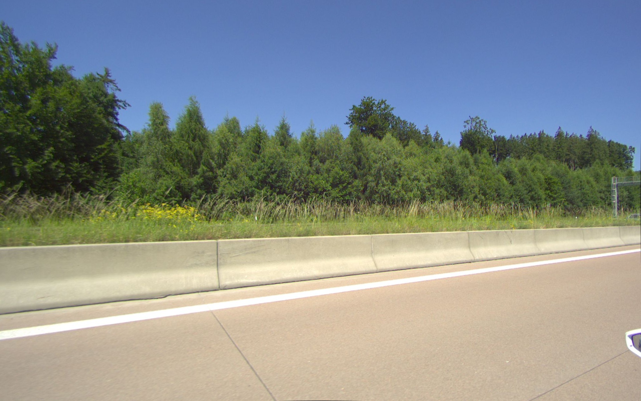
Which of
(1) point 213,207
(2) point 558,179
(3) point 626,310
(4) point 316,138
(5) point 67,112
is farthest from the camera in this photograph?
(2) point 558,179

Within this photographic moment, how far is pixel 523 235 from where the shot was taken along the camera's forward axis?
11.0 metres

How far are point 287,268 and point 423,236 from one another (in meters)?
3.94

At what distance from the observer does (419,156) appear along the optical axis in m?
57.5

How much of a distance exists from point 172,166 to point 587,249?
35.1m

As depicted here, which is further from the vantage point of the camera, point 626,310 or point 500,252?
point 500,252

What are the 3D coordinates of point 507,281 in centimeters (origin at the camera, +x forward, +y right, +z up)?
(659, 370, -151)

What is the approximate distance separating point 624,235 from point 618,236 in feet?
2.53

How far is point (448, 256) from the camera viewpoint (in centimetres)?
880

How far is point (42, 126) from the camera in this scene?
1115 inches

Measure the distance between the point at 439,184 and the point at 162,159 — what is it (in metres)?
43.8

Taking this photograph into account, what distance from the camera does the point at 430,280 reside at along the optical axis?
258 inches

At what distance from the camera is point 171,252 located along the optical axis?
5467mm

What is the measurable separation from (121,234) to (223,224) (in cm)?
176

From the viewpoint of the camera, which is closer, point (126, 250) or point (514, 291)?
point (126, 250)

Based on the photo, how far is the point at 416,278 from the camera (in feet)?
21.6

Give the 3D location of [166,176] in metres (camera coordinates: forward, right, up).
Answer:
(34.40, -16.39, 2.62)

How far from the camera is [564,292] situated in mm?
5908

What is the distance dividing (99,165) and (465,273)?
1491 inches

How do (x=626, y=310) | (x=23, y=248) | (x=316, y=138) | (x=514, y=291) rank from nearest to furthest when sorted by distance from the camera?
(x=23, y=248) → (x=626, y=310) → (x=514, y=291) → (x=316, y=138)

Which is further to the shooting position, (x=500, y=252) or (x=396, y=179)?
(x=396, y=179)

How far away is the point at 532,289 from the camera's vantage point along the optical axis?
19.6 feet

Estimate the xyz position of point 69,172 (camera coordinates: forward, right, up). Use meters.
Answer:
(30.30, -23.40, 2.71)
